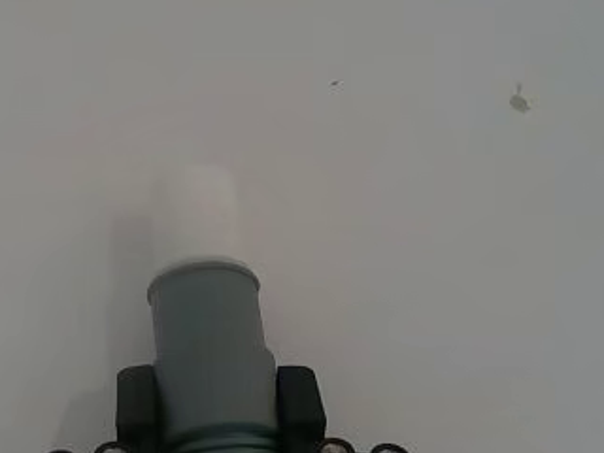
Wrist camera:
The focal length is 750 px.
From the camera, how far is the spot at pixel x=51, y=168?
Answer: 19.9 cm
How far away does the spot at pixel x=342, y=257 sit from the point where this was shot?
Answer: 18.2 cm
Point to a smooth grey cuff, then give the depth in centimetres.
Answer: x=206, y=348, 14.7 cm
